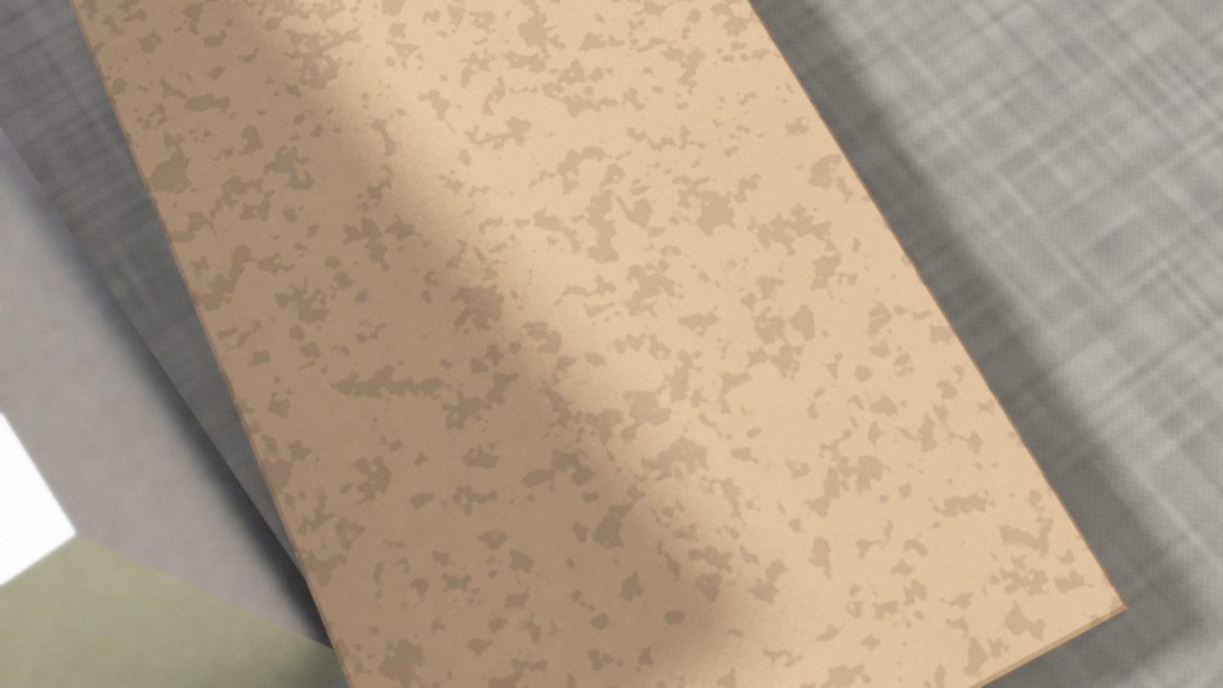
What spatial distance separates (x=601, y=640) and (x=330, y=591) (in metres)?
0.04

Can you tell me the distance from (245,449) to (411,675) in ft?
0.22

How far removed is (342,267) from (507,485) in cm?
4.6

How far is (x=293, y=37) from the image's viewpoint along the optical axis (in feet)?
0.71

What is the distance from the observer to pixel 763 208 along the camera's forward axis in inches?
8.08

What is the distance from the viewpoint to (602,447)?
0.19 meters

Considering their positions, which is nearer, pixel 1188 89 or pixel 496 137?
pixel 496 137

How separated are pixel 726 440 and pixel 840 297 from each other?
0.03m

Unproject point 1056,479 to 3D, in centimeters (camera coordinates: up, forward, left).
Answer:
(-2.5, 22.7, -8.1)

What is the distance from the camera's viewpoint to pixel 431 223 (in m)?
0.20

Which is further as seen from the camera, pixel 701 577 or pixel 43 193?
pixel 43 193

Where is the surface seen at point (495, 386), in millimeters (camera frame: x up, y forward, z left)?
(-7, 195, 18)

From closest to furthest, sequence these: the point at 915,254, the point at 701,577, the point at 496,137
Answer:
the point at 701,577 → the point at 496,137 → the point at 915,254

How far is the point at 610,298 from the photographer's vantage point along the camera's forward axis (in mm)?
200

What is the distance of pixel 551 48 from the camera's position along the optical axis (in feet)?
0.71

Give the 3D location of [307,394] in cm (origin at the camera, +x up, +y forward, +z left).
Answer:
(-0.8, 19.5, 4.8)

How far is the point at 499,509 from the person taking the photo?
189 millimetres

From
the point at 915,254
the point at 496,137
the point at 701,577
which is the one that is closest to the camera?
the point at 701,577

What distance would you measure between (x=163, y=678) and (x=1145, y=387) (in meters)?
0.18

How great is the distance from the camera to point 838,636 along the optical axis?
7.18 inches

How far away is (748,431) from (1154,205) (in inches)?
4.25

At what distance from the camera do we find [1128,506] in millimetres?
225
